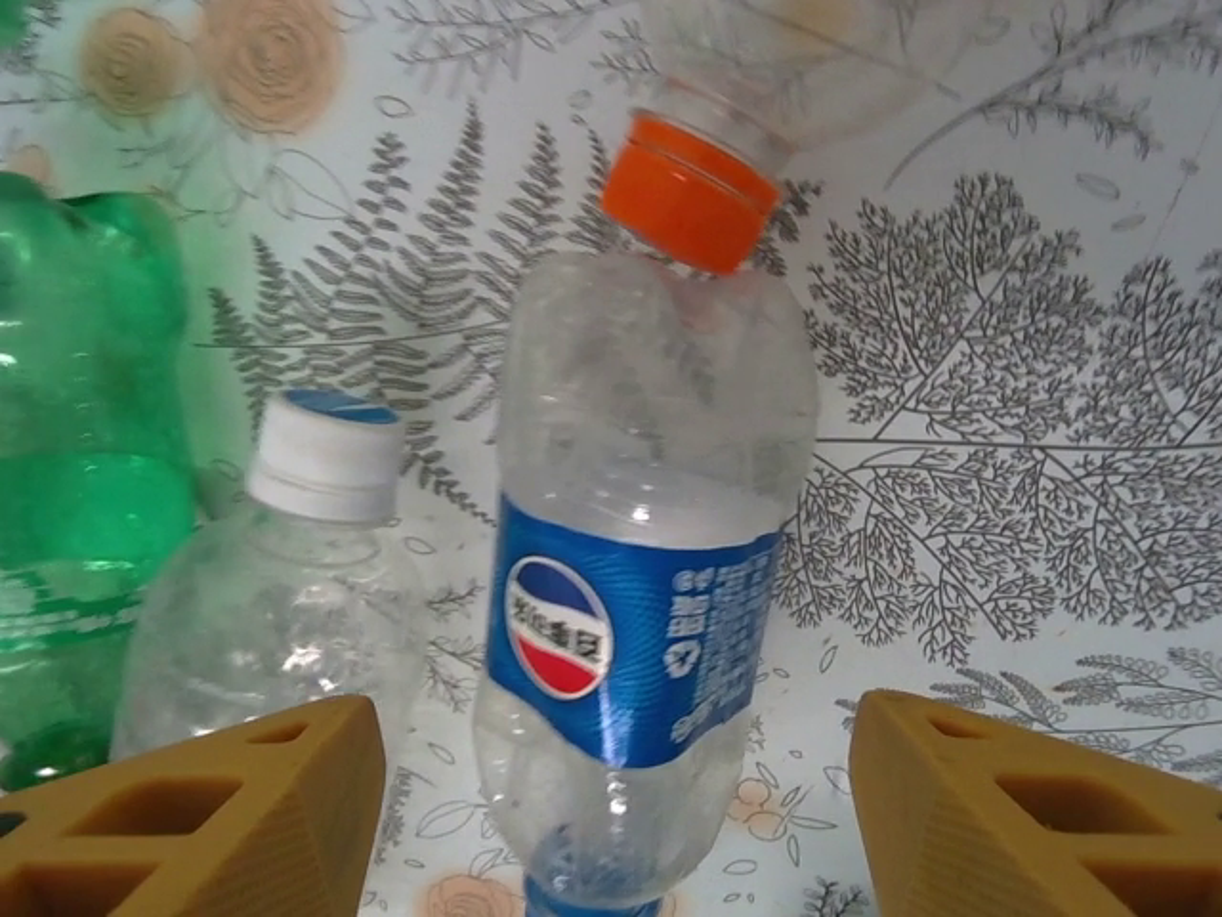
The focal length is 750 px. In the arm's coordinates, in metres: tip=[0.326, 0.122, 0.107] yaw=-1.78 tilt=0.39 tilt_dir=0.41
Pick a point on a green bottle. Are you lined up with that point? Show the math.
Green bottle: pixel (96, 463)
Spot straight below the gripper: (665, 630)
Offset right in the image ≈ -0.130 m
Offset up in the image ≈ 0.022 m
Image right, in the arm's axes = (cos(yaw), sin(yaw)) = (cos(-1.78), sin(-1.78)) = (-0.208, -0.978)
Image up, in the arm's axes = (-sin(yaw), cos(yaw)) = (0.978, -0.208)
Move = offset right * image right + offset up * image up = -0.130 * (-0.208, -0.978) + 0.022 * (0.978, -0.208) = (0.049, 0.123) m
Target = tip + move = (0.326, 0.122) + (0.049, 0.123) = (0.375, 0.245) m
Length of the move = sqrt(0.049^2 + 0.123^2) = 0.132 m
Lined up (within 0.02 m)? 0.132 >= 0.02, so no
